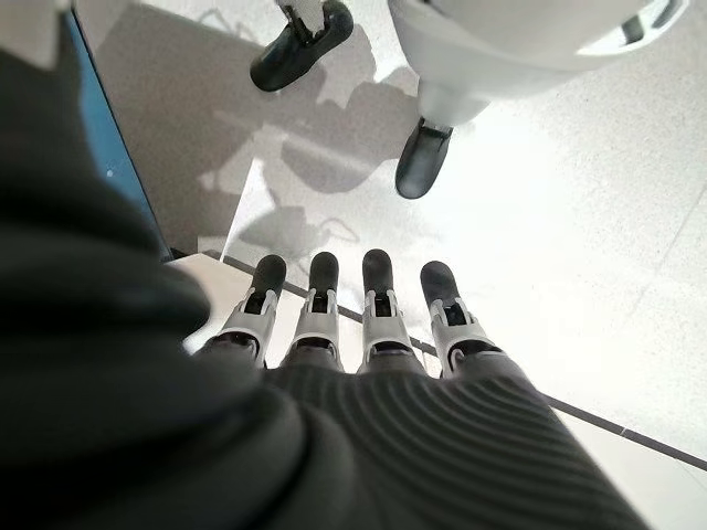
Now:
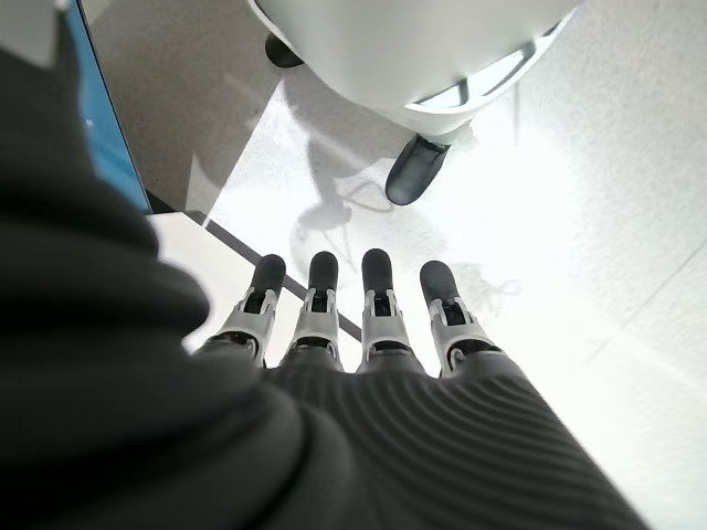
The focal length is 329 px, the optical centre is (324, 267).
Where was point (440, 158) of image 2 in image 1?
[444, 145]
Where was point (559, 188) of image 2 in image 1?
[565, 150]
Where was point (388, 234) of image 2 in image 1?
[407, 230]
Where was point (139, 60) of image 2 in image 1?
[124, 114]
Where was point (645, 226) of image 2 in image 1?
[655, 169]
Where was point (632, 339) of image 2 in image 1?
[669, 280]
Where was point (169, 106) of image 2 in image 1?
[163, 152]
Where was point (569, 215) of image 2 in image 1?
[581, 174]
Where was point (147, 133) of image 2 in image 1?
[145, 183]
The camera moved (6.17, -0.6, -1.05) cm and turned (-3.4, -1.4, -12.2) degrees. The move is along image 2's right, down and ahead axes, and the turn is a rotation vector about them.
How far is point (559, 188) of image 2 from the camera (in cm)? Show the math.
In image 1: (565, 150)
Lens distortion: small
Without the rotation = (565, 150) rotated by (3.4, 1.4, 12.2) degrees = (605, 182)
Disparity in x = 605 - 559 = 46 px
Pixels from centre = 605 - 324 = 281 px
Depth = (focal length * move right - pixels from centre * move ahead) / disparity = (329 * 6.17 - 281 * (-1.05)) / 46 = (2029.93 - (-295.05)) / 46 = 2324.98 / 46 = 50.5 cm
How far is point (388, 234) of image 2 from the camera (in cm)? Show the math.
In image 1: (407, 230)
Lens distortion: small
Without the rotation = (407, 230) rotated by (3.4, 1.4, 12.2) degrees = (424, 229)
Disparity in x = 424 - 388 = 36 px
Pixels from centre = 424 - 324 = 100 px
Depth = (focal length * move right - pixels from centre * move ahead) / disparity = (329 * 6.17 - 100 * (-1.05)) / 36 = (2029.93 - (-105)) / 36 = 2134.93 / 36 = 59.3 cm
